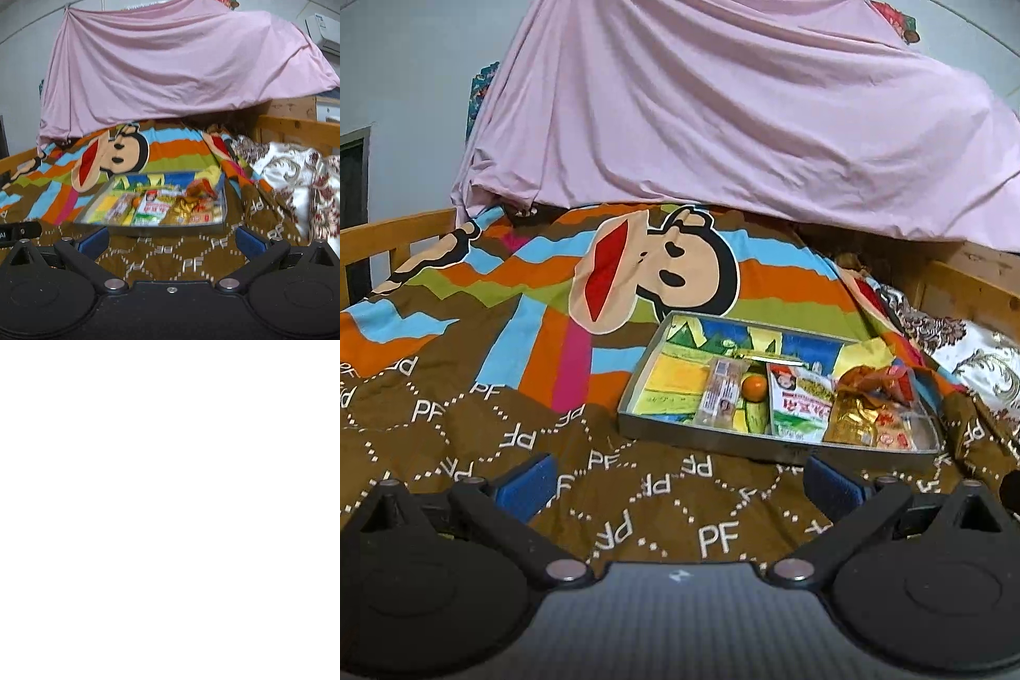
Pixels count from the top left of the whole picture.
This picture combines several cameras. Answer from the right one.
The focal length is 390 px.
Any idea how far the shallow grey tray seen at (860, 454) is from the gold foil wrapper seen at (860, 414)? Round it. 6 centimetres
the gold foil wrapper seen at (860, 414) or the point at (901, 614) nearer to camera the point at (901, 614)
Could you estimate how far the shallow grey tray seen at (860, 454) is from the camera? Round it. 35 centimetres
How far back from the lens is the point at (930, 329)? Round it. 61 centimetres
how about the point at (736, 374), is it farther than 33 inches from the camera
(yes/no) no
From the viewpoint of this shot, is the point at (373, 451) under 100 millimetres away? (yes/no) no
